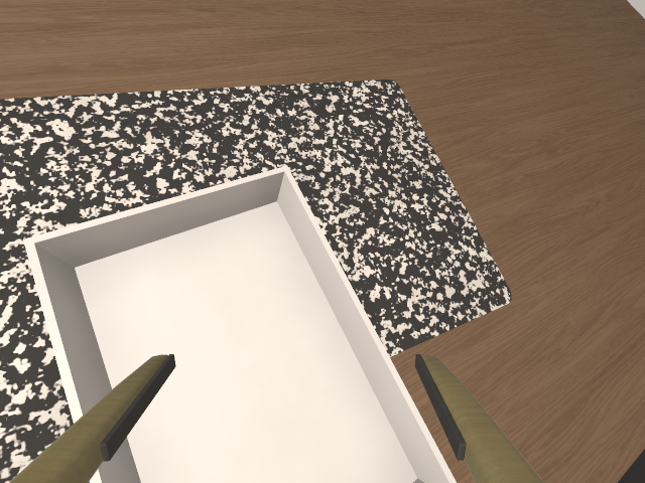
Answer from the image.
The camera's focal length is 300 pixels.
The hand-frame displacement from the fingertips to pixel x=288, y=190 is 1.7 centimetres to the left, 5.1 centimetres up and 15.2 centimetres forward.
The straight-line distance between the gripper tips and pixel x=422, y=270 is 22.1 centimetres.
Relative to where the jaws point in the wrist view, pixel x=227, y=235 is 1.2 centimetres up.
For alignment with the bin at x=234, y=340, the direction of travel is left.
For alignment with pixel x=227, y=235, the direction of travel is left.
